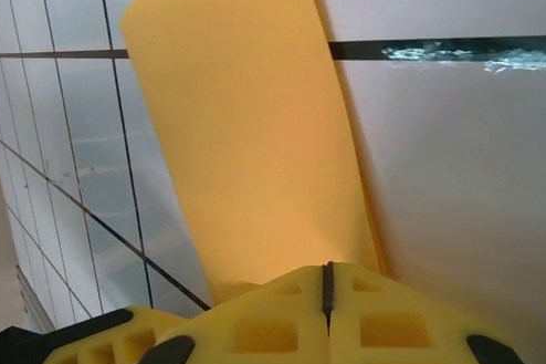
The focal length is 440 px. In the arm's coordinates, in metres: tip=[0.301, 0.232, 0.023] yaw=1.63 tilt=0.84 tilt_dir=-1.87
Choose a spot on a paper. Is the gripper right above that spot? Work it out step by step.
Paper: at (241, 102)
Where the gripper would land: (366, 269)
Offset right in the picture ≈ -0.045 m
Offset up in the picture ≈ 0.036 m
Picture right, in the arm's axes = (cos(yaw), sin(yaw)) = (cos(1.63), sin(1.63)) = (-0.059, 0.998)
Picture up, in the arm's axes = (-sin(yaw), cos(yaw)) = (-0.998, -0.059)
Move = offset right · picture right + offset up · picture up = -0.045 · (-0.059, 0.998) + 0.036 · (-0.998, -0.059) = (-0.033, -0.047) m
Goal = tip + move = (0.301, 0.232) + (-0.033, -0.047) = (0.268, 0.185) m
Length of the move = √((-0.033)² + (-0.047)²) = 0.057 m
Lined up (within 0.02 m)? 0.057 ≥ 0.02, so no
